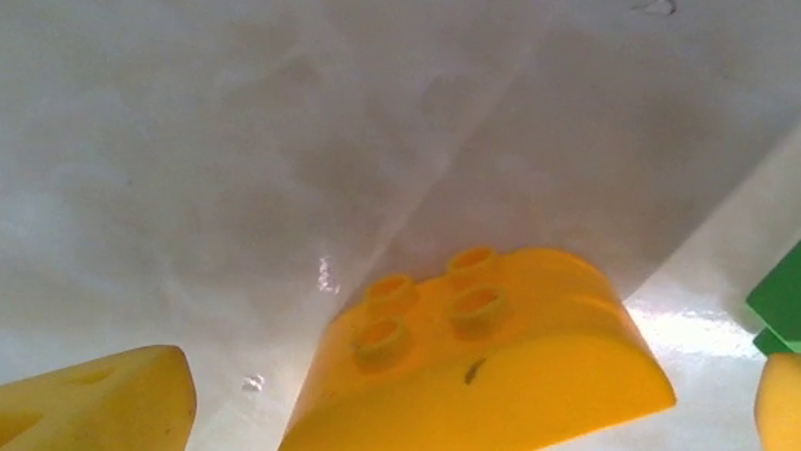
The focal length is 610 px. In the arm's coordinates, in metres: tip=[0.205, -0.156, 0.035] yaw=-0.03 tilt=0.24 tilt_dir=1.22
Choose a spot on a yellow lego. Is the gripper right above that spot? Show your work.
Yellow lego: pixel (468, 370)
Going straight down, the gripper lands at: (474, 381)
Gap right in the image ≈ -0.001 m
Gap up in the image ≈ 0.004 m
Image right, in the arm's axes = (cos(yaw), sin(yaw)) = (cos(-0.03), sin(-0.03)) = (1.000, -0.030)
Image up, in the arm's axes = (-sin(yaw), cos(yaw)) = (0.030, 1.000)
Move = gap right × image right + gap up × image up = -0.001 × (1.000, -0.030) + 0.004 × (0.030, 1.000) = (-0.001, 0.004) m
Goal = tip + move = (0.205, -0.156) + (-0.001, 0.004) = (0.204, -0.152) m
Distance to move = √((-0.001)² + 0.004²) = 0.004 m
Lined up (within 0.02 m)? 0.004 < 0.02, so yes
